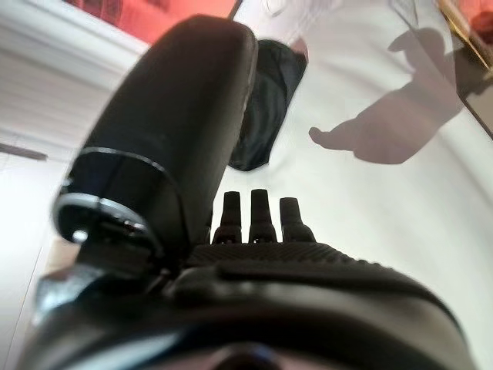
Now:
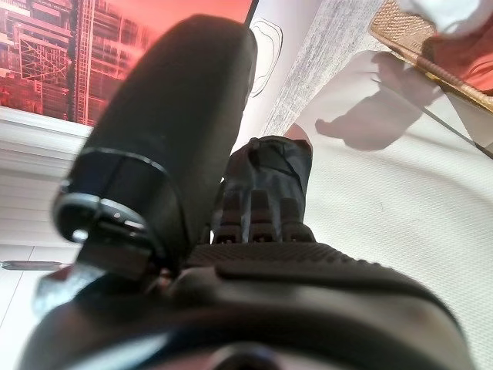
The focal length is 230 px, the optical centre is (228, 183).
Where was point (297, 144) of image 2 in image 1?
[294, 54]
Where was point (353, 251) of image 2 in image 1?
[310, 159]
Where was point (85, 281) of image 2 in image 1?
on the gripper
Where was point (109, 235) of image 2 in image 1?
on the gripper
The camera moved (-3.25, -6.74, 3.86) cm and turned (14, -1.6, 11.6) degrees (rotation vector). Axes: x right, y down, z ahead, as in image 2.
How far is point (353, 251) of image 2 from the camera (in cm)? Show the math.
In image 1: (310, 159)
Lens distortion: small
Without the rotation = (310, 159) rotated by (-14, 1.6, -11.6) degrees = (316, 198)
Disparity in y = 198 - 251 = -53 px
Pixels from centre = 198 - 183 = 15 px
Depth = (focal length × move down - pixels from centre × move ahead) / disparity = (230 × (-6.74) - 15 × 3.86) / (-53) = (-1550.2 - 57.9) / (-53) = -1608.1 / (-53) = 30.3 cm
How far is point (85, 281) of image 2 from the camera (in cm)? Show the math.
In image 1: it moves with the camera, so can't triangulate
Depth ≈ 5.3 cm
